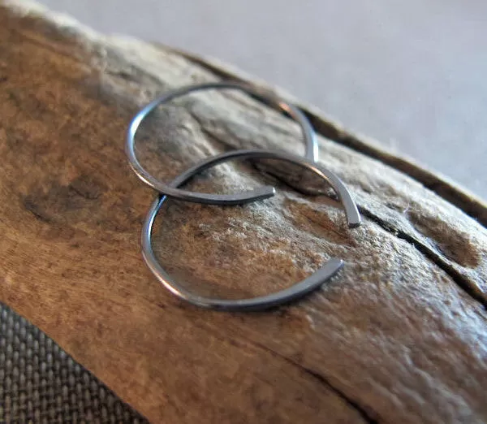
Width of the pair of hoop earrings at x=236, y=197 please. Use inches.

0.7 inches

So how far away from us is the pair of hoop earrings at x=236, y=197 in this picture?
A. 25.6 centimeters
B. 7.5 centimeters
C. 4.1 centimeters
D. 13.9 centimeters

B

